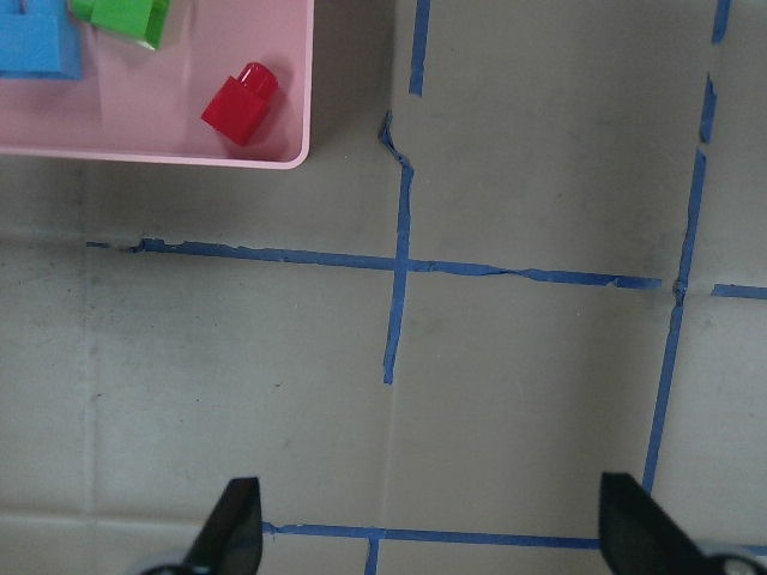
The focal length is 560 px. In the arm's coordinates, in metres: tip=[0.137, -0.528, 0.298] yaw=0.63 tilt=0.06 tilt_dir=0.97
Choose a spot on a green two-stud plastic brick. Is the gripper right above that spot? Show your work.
Green two-stud plastic brick: at (134, 18)
Going straight down, the gripper lands at: (384, 329)
Gap right in the picture ~ -0.167 m
Gap up in the picture ~ 0.228 m
Picture right, in the arm's axes = (cos(yaw), sin(yaw)) = (cos(0.63), sin(0.63)) = (0.808, 0.589)
Picture up, in the arm's axes = (-sin(yaw), cos(yaw)) = (-0.589, 0.808)
Move = gap right * picture right + gap up * picture up = -0.167 * (0.808, 0.589) + 0.228 * (-0.589, 0.808) = (-0.269, 0.086) m
Goal = tip + move = (0.137, -0.528) + (-0.269, 0.086) = (-0.132, -0.442) m
Length of the move = sqrt((-0.269)**2 + 0.086**2) = 0.282 m
Lined up (within 0.02 m)? 0.282 >= 0.02, so no
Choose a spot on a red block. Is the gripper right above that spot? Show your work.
Red block: at (237, 108)
Going straight down, the gripper lands at: (384, 329)
Gap right in the picture ~ -0.102 m
Gap up in the picture ~ 0.169 m
Picture right, in the arm's axes = (cos(yaw), sin(yaw)) = (cos(0.63), sin(0.63)) = (0.808, 0.589)
Picture up, in the arm's axes = (-sin(yaw), cos(yaw)) = (-0.589, 0.808)
Move = gap right * picture right + gap up * picture up = -0.102 * (0.808, 0.589) + 0.169 * (-0.589, 0.808) = (-0.182, 0.076) m
Goal = tip + move = (0.137, -0.528) + (-0.182, 0.076) = (-0.045, -0.452) m
Length of the move = sqrt((-0.182)**2 + 0.076**2) = 0.197 m
Lined up (within 0.02 m)? 0.197 >= 0.02, so no
